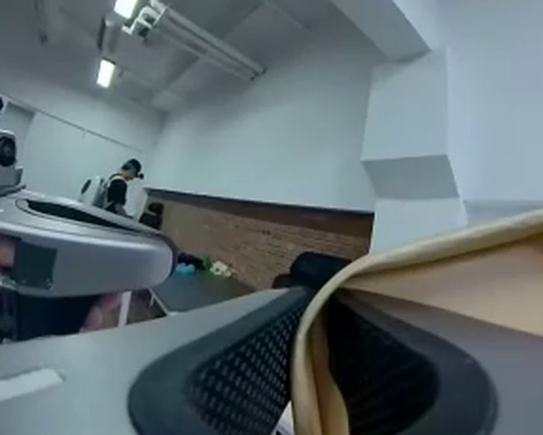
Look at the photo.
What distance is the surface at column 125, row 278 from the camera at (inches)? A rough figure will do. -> approx. 5 inches
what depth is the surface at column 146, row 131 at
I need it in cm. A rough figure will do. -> approx. 558 centimetres
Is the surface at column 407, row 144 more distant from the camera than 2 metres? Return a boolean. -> false
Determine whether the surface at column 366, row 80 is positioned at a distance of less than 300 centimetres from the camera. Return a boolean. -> true
